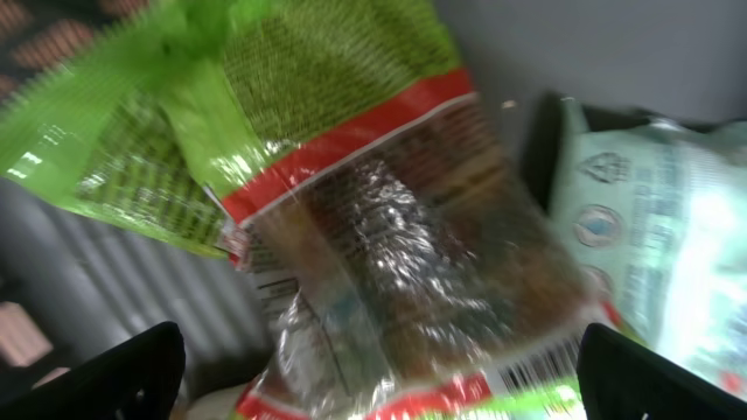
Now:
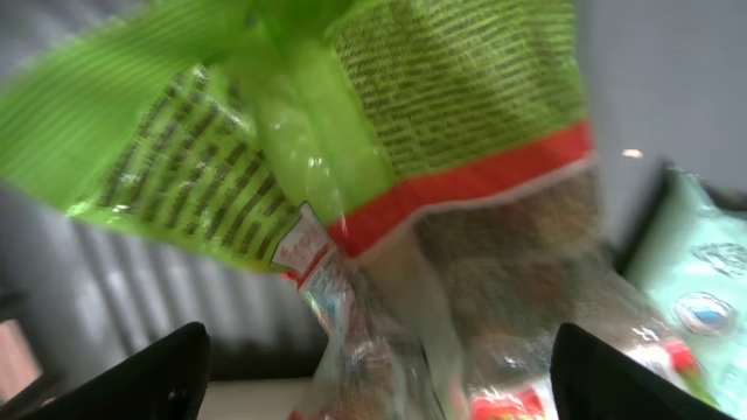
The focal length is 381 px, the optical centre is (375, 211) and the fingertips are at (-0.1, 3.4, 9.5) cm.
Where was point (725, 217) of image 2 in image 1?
[600, 130]
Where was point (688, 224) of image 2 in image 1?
[571, 145]
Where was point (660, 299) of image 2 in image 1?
[563, 222]
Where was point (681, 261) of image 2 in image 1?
[571, 180]
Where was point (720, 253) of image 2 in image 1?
[599, 164]
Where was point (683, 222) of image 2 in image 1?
[568, 144]
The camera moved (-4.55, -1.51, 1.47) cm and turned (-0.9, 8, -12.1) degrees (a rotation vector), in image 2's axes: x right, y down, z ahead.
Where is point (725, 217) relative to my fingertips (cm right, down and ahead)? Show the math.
Same point in image 1: (600, 130)
Lens distortion: small
Corrected for the turn = (600, 130) rotated by (0.9, -8, 12.1) degrees = (545, 170)
Shift in x = 545 - 725 = -180 px
Pixels from centre = 545 - 375 = 170 px
Depth = (focal length * move right - pixels from centre * move ahead) / shift = (381 * (-4.55) - 170 * 1.47) / (-180) = (-1733.55 - 249.9) / (-180) = -1983.45 / (-180) = 11.0 cm
Right of the camera ~ 10.3 cm
Down from the camera ~ 0.2 cm
From the fingertips = (right, down, depth) - fingertips = (10.3, 0.2, 11.0) - (-0.1, 3.4, 9.5) = (10.4, -3.2, 1.5) cm
Would the fingertips close on that exact spot? no
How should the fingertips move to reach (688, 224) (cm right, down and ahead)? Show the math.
Same point in image 1: (571, 145)
Lens distortion: small
Corrected for the turn = (571, 145) rotated by (0.9, -8, 12.1) degrees = (518, 178)
Shift in x = 518 - 688 = -170 px
Pixels from centre = 518 - 375 = 143 px
Depth = (focal length * move right - pixels from centre * move ahead) / shift = (381 * (-4.55) - 143 * 1.47) / (-170) = (-1733.55 - 210.21) / (-170) = -1943.76 / (-170) = 11.4 cm
Right of the camera = (x - centre x) * depth / focal length = (688 - 375) * 11.4 / 381 = 9.4 cm
Down from the camera = (y - centre y) * depth / focal length = (224 - 211) * 11.4 / 381 = 0.4 cm
From the fingertips = (right, down, depth) - fingertips = (9.4, 0.4, 11.4) - (-0.1, 3.4, 9.5) = (9.5, -3.0, 1.9) cm
Would the fingertips close on that exact spot? no
